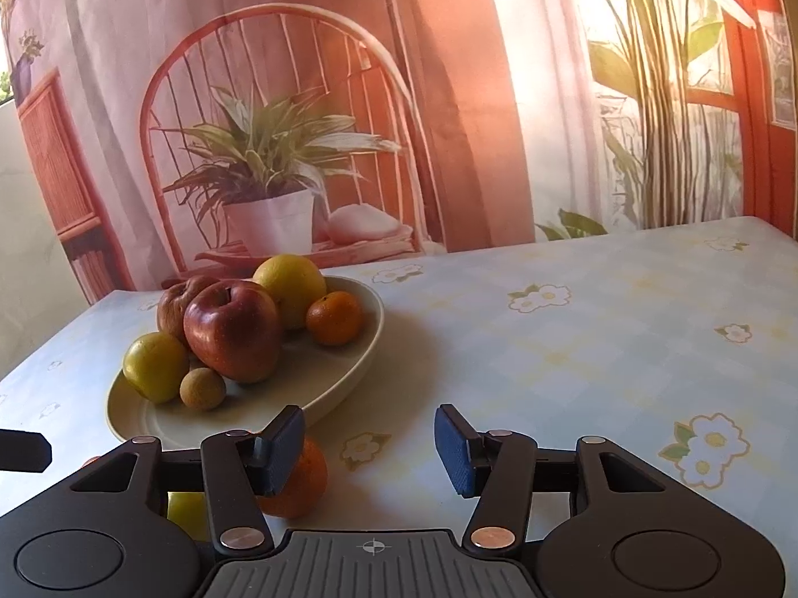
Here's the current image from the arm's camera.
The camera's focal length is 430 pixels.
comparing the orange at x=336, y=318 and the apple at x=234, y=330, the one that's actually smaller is the orange.
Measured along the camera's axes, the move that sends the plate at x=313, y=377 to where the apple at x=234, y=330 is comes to 0.04 metres to the left, 0.03 metres up and 0.02 metres back.
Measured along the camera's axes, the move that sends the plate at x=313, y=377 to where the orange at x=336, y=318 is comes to 0.01 metres to the right, 0.04 metres up and 0.01 metres forward.
